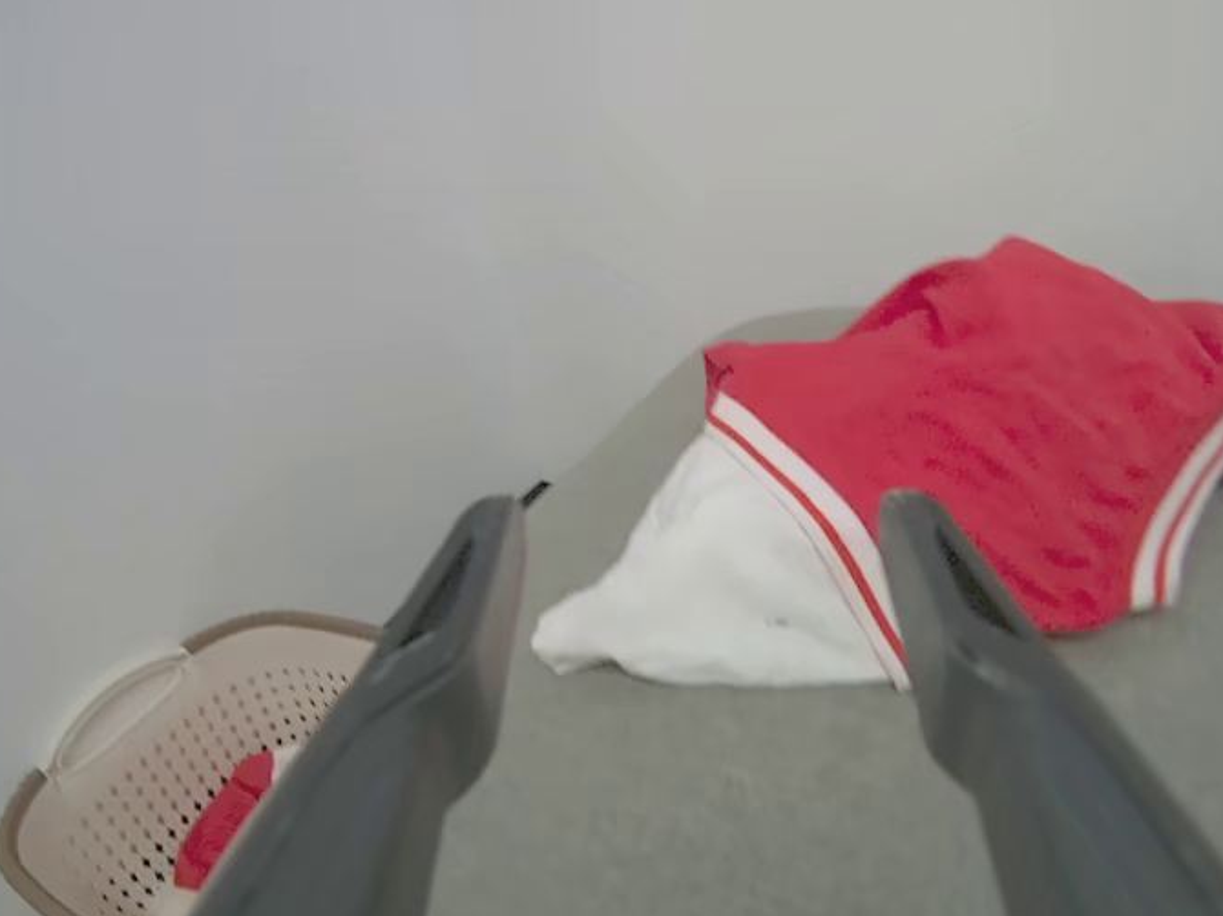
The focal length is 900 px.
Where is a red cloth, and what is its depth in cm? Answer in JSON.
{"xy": [1041, 396], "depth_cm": 31.9}
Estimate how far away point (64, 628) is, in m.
0.649
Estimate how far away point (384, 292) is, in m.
0.841
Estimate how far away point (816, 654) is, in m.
0.304
